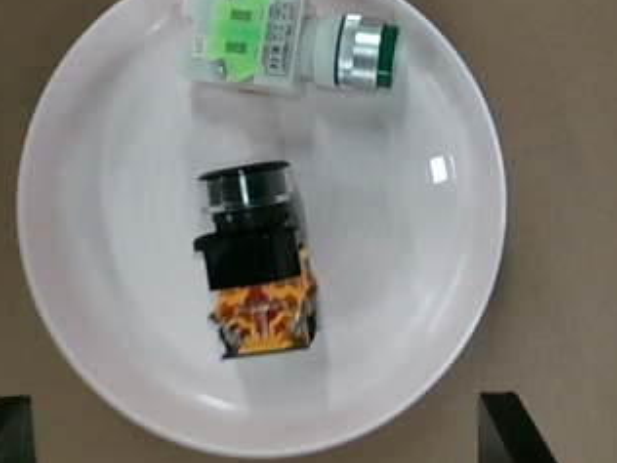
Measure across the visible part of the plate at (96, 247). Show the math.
Physical size ~ 18.5 cm
Edges: (16, 207), (506, 207)
Size in pixels = 506 - 16 = 490 px
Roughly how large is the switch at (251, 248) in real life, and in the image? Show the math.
Physical size ~ 6.5 cm
Edges: (236, 167), (271, 352)
Size in pixels = sqrt((271 - 236)**2 + (352 - 167)**2) = 188 px
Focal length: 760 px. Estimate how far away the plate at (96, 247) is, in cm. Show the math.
Distance from the camera = focal length * physical size / size in pixels = 760 * 18.5 / 490 = 28.7 cm
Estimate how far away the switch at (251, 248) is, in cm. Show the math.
Distance from the camera = focal length * physical size / size in pixels = 760 * 6.5 / 188 = 26.3 cm
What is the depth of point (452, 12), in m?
0.292
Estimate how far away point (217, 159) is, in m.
0.297
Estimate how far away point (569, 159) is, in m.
0.279
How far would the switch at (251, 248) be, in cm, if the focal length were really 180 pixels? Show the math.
Distance from the camera = focal length * physical size / size in pixels = 180 * 6.5 / 188 = 6.2 cm
